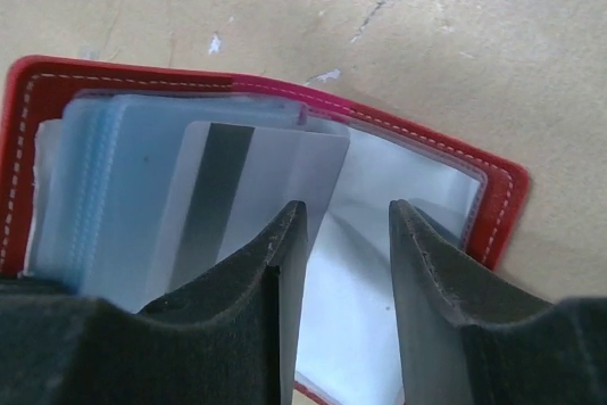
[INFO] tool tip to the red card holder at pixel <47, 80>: 85 millimeters.
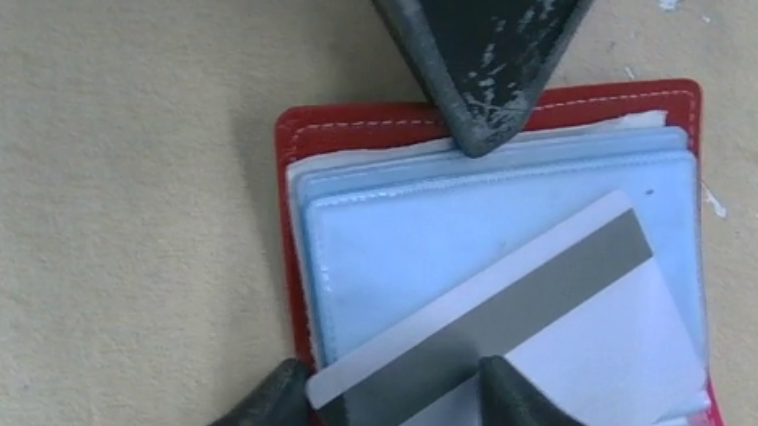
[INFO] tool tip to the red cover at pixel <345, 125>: 52 millimeters.
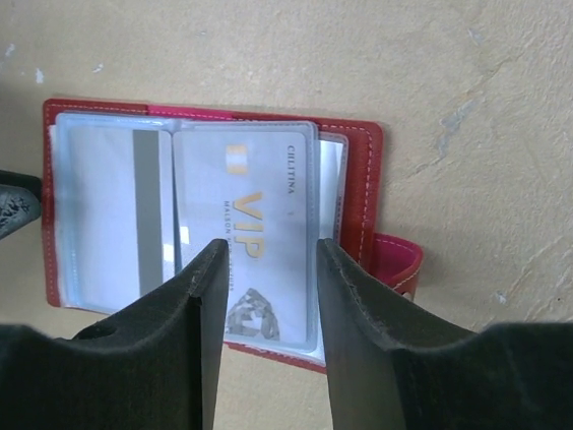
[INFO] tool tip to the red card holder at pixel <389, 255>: 47 millimeters.
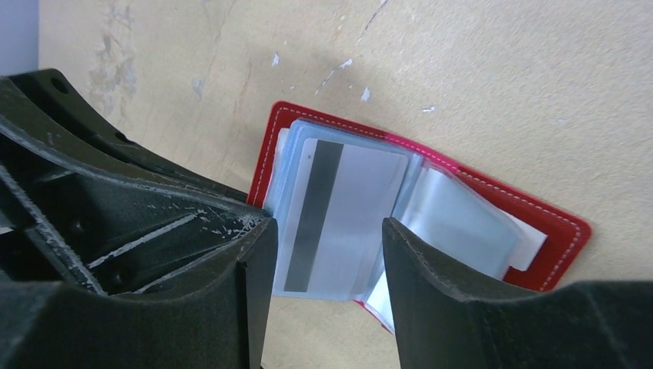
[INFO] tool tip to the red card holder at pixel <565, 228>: 101 millimeters.
